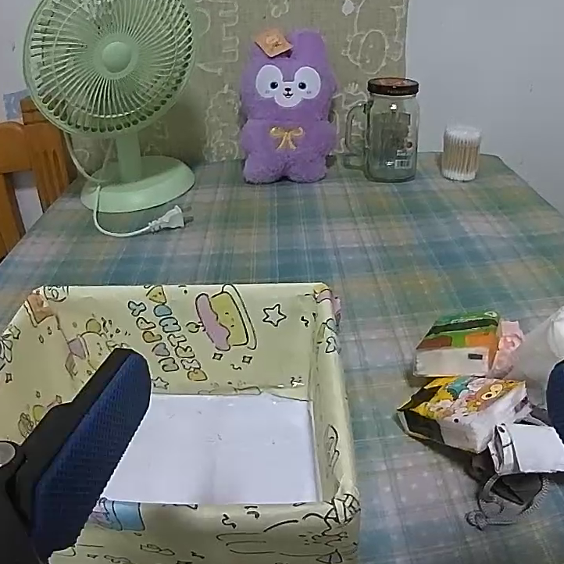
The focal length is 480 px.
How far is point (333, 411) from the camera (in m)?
0.196
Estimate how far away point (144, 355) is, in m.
0.286
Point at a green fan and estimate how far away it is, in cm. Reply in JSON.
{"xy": [108, 44], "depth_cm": 46.0}
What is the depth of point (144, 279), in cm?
45.5
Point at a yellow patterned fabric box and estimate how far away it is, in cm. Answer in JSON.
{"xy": [264, 340], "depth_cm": 29.1}
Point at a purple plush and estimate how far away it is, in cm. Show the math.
Position in the image: (286, 91)
Edges: (242, 105), (328, 106)
Apparent span = sqrt((328 - 242)^2 + (106 - 105)^2) = 86 px
Physical span: about 12.2 cm
Depth = focal length * physical span / apparent span = 480 * 12.2 / 86 = 68.1 cm
